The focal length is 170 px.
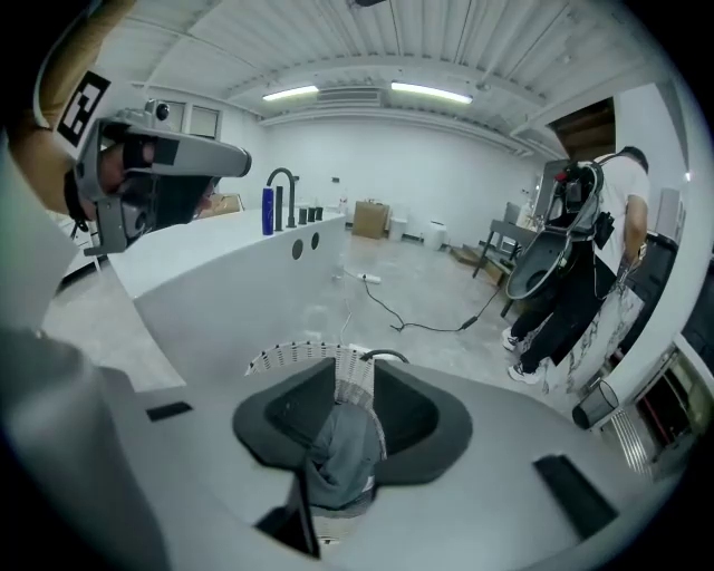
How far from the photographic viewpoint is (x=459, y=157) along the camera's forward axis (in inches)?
106.06

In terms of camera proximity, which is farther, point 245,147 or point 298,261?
point 245,147

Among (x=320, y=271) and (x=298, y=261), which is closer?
(x=298, y=261)

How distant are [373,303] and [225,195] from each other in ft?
8.885

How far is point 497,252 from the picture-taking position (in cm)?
301.4

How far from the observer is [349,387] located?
433 millimetres

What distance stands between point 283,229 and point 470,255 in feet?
10.953

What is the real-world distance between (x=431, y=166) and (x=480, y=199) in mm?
1259

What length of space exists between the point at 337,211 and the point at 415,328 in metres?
2.860

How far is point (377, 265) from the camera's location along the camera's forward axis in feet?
6.772

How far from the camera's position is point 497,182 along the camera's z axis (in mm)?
2643

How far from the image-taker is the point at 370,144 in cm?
306.9

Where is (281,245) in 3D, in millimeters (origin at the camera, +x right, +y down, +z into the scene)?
(-334, -151, 714)

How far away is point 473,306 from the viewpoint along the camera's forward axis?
1494 mm

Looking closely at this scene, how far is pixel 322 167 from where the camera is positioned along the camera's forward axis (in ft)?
11.658

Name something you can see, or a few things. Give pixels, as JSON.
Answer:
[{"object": "basket", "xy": [279, 358]}, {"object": "cloth", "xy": [341, 446]}, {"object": "person", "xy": [569, 279]}]

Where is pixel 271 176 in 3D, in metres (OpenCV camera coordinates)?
(-0.444, -0.543, 0.754)

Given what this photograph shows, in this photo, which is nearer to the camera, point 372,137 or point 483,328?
point 483,328
